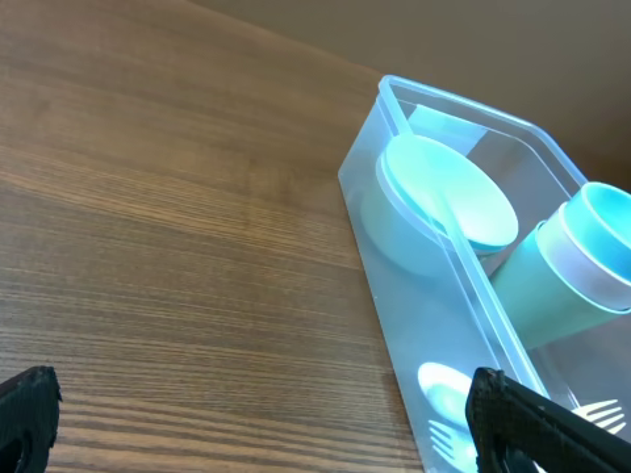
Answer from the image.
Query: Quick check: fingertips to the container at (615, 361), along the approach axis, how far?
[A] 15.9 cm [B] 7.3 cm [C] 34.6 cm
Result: A
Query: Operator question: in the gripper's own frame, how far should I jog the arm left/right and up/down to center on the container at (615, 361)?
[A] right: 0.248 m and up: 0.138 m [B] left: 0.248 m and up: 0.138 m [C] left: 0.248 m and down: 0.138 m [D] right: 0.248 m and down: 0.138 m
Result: D
